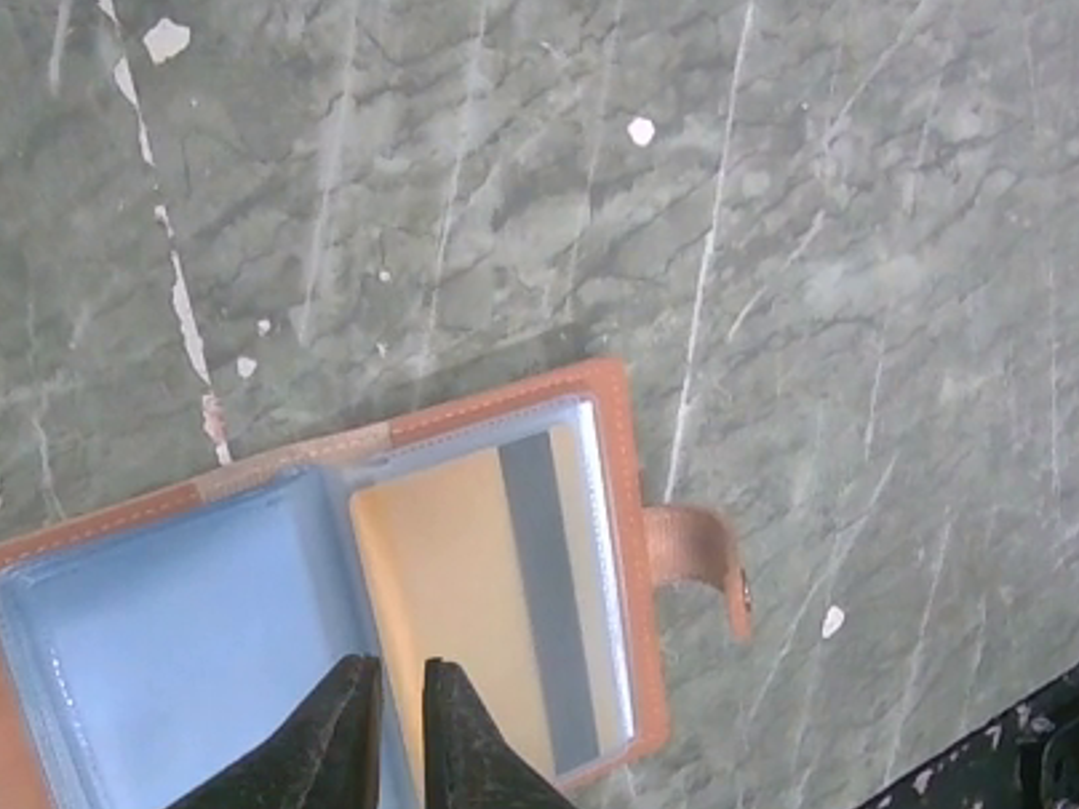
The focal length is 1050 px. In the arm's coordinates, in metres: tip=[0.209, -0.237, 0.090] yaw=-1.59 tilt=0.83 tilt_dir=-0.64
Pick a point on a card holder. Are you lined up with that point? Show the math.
Card holder: pixel (105, 655)
Spot straight below the gripper: (267, 585)
Offset right in the picture: about -0.032 m
Offset up in the picture: about -0.010 m
Picture right, in the arm's axes = (cos(yaw), sin(yaw)) = (cos(-1.59), sin(-1.59)) = (-0.019, -1.000)
Picture up, in the arm's axes = (-sin(yaw), cos(yaw)) = (1.000, -0.019)
Move = offset right * picture right + offset up * picture up = -0.032 * (-0.019, -1.000) + (-0.010) * (1.000, -0.019) = (-0.009, 0.032) m
New position = tip + move = (0.209, -0.237) + (-0.009, 0.032) = (0.200, -0.205) m
Distance to move = sqrt((-0.009)^2 + 0.032^2) = 0.033 m
Lined up (within 0.02 m)? 0.033 >= 0.02, so no
